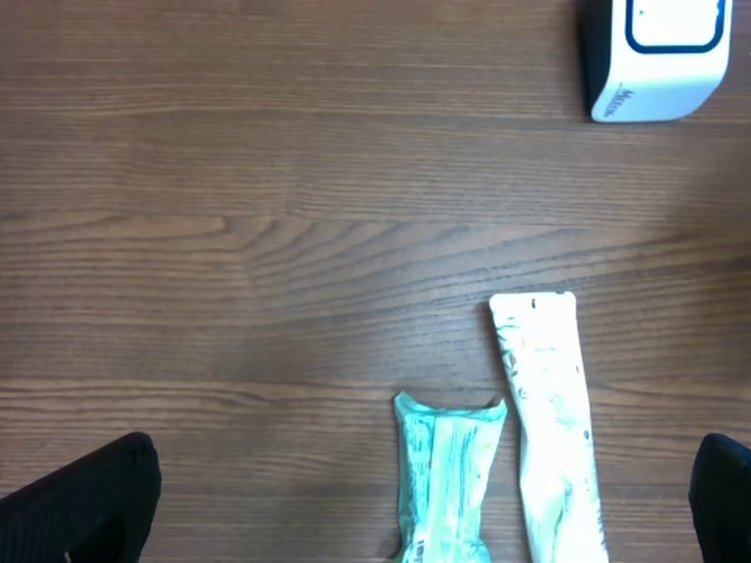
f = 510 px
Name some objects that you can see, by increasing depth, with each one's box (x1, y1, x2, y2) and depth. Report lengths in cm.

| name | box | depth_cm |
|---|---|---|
| teal plastic packet | [394, 393, 507, 563] | 33.7 |
| white plastic packet | [490, 292, 609, 563] | 35.1 |

